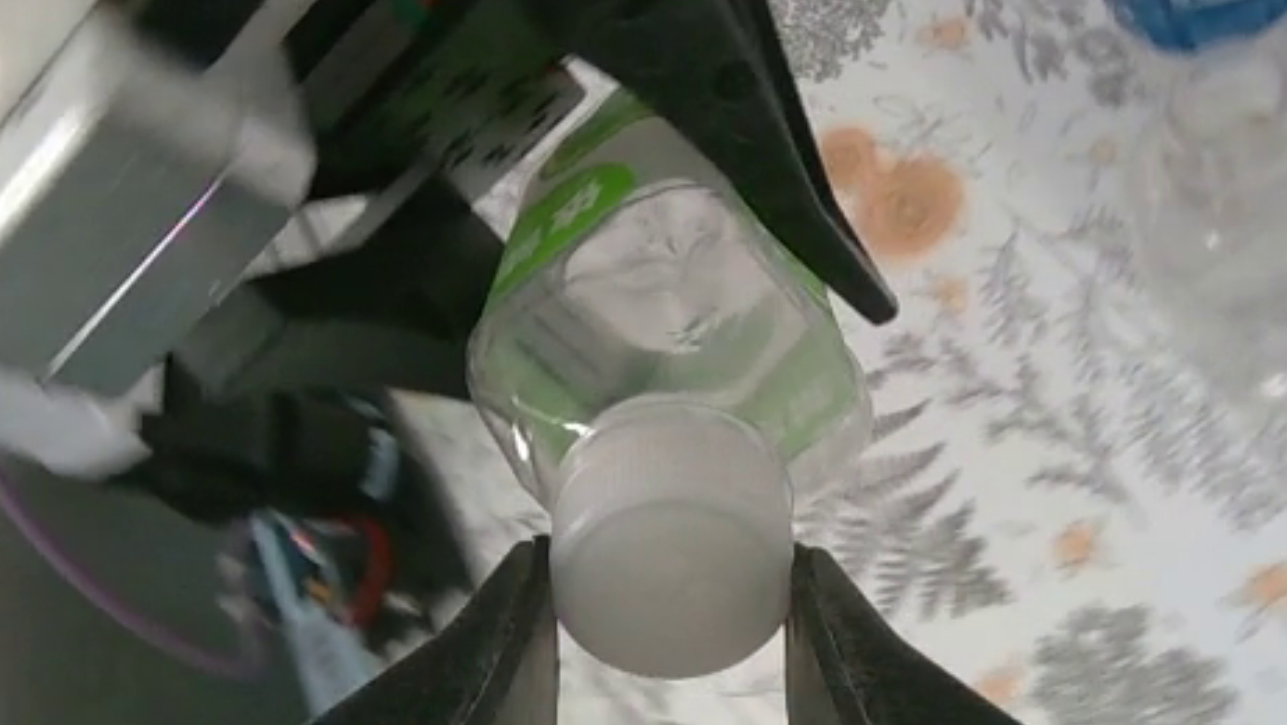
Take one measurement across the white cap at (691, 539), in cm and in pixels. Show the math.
Actual size ≈ 3.0 cm
Edges: (552, 539), (792, 539)
Apparent size = 792 - 552 = 240 px
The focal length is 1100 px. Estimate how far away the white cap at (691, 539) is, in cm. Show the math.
Distance = focal length × actual size / apparent size = 1100 × 3.0 / 240 = 13.8 cm
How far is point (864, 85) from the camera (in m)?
0.47
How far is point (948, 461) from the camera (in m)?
0.41
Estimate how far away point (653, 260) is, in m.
0.17
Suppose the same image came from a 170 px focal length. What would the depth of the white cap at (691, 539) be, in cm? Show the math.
Distance = focal length × actual size / apparent size = 170 × 3.0 / 240 = 2.1 cm
